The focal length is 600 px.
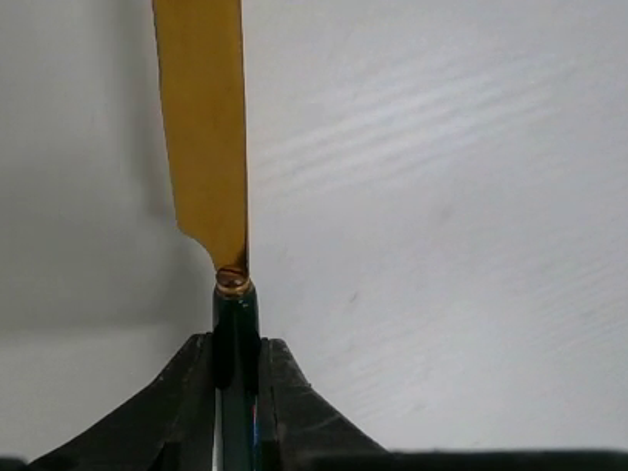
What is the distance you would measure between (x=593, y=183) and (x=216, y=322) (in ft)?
0.389

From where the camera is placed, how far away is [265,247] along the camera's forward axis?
0.154 m

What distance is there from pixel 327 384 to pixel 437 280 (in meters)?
0.047

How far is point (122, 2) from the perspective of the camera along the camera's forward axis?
0.115 meters

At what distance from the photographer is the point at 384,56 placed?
140 millimetres

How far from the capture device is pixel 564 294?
0.206 meters

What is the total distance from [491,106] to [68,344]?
12.3 cm

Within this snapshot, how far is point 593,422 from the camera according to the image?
0.256 meters

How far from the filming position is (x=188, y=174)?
12.4cm

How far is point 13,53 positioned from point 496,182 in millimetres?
123

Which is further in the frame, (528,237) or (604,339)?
(604,339)

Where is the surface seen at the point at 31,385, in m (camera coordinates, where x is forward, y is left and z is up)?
(0.149, 0.074, -0.039)

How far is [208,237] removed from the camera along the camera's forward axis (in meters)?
0.131

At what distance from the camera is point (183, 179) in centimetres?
12.4

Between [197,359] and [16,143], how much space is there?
5.8 cm

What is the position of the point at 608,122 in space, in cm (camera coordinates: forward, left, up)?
(17.4, -8.0, 3.0)

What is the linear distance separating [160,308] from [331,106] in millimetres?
66

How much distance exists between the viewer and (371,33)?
136mm

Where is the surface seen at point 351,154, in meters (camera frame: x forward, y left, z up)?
(0.150, -0.009, 0.019)

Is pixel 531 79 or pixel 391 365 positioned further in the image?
pixel 391 365

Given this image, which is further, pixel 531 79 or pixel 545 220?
pixel 545 220

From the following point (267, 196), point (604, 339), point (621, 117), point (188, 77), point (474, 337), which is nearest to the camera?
point (188, 77)

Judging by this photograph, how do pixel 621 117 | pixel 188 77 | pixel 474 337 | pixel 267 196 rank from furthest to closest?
pixel 474 337, pixel 621 117, pixel 267 196, pixel 188 77
